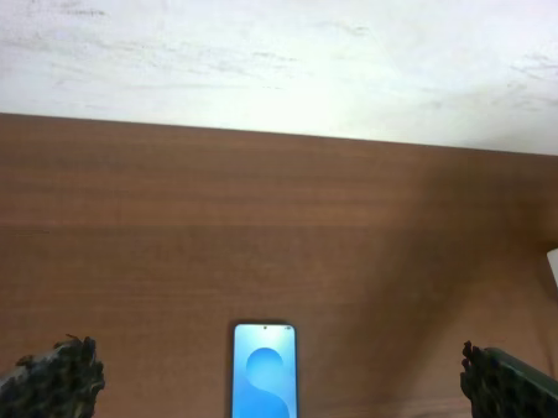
The forward distance from the fingertips along the tool axis to the phone at 262,362 is 27.3 cm.
Relative to the jaws, the side-to-side position of the phone at 262,362 is 3.1 cm left.
